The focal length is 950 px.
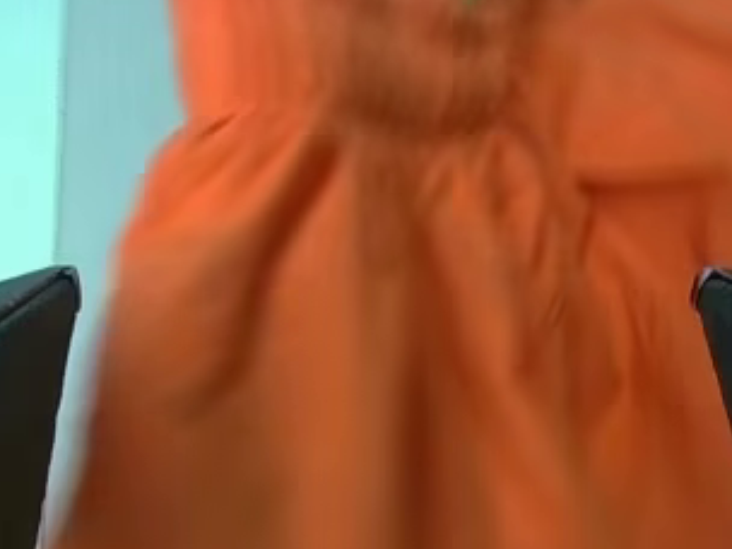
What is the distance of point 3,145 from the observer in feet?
1.59

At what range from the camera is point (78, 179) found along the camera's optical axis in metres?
0.45

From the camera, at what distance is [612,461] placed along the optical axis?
9.96 inches

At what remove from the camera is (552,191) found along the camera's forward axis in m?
0.30

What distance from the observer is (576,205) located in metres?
0.30

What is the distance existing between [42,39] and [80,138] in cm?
9.9

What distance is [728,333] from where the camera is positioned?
0.10 metres

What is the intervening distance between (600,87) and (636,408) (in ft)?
0.39

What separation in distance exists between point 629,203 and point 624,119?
3.3cm

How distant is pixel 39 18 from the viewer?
536 mm

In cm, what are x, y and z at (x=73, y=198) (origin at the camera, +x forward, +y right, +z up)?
(44.2, -14.0, 3.6)

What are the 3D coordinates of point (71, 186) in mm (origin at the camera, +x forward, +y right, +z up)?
(447, -143, 42)

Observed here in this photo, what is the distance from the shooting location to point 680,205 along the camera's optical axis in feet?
0.96

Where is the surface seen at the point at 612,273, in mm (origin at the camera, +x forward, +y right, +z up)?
(286, 72, 1)

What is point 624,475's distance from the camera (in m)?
0.25
